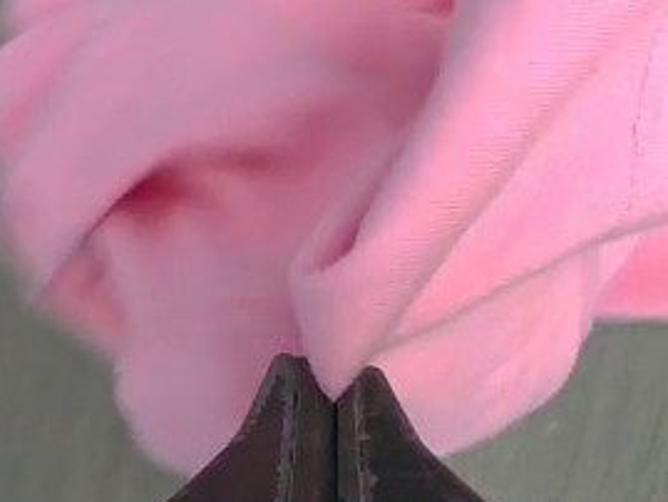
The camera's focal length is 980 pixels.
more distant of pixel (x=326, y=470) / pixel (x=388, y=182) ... pixel (x=388, y=182)
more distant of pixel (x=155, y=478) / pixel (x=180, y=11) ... pixel (x=155, y=478)
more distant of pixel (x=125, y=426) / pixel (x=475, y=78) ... pixel (x=125, y=426)
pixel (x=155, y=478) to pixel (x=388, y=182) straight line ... 23.1 cm
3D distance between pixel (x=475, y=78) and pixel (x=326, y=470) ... 7.4 cm
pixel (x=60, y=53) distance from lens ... 29.0 cm
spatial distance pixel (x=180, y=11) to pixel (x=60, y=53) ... 4.0 cm
